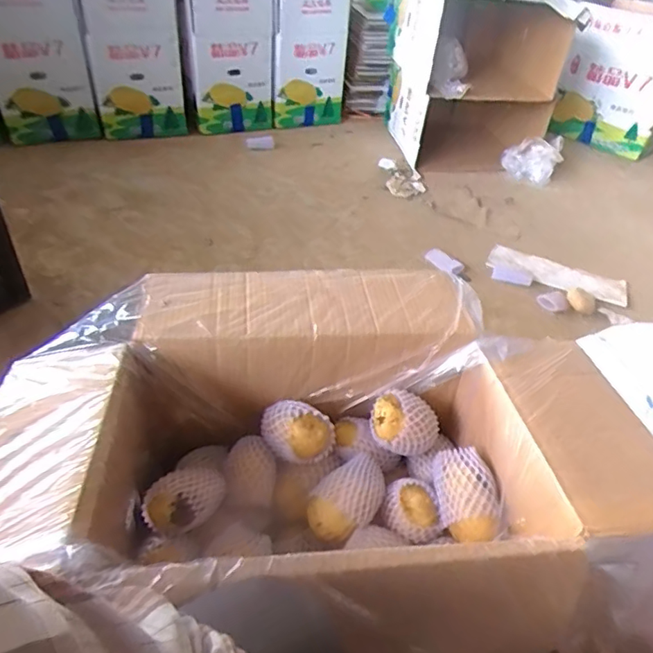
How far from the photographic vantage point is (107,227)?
4.912ft

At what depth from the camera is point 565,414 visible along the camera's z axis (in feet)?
2.02

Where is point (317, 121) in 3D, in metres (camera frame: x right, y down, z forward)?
(-0.033, -0.776, 1.997)

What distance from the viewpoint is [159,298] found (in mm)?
674

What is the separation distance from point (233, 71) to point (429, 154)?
2.621 feet

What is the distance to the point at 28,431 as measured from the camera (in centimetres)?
52.9

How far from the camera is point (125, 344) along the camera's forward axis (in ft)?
2.00

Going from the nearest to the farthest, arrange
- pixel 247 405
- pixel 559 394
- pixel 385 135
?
pixel 559 394
pixel 247 405
pixel 385 135

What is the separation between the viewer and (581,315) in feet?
4.32

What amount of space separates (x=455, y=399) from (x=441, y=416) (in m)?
0.04

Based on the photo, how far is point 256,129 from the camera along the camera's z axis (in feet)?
6.46

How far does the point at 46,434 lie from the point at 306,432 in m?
0.29

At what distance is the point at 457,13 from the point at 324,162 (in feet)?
2.08

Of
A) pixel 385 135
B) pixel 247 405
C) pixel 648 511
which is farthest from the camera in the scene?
pixel 385 135

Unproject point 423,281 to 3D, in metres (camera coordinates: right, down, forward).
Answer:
(0.141, -0.066, 0.771)

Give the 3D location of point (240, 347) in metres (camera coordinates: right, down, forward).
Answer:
(-0.105, 0.026, 0.646)

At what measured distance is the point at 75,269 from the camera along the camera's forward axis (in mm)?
1242

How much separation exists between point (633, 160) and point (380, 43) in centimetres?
109.5

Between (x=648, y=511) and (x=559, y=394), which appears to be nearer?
(x=648, y=511)

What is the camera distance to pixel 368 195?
177.7cm

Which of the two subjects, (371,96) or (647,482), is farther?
(371,96)

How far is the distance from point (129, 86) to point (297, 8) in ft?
1.91

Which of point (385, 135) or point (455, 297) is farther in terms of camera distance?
point (385, 135)
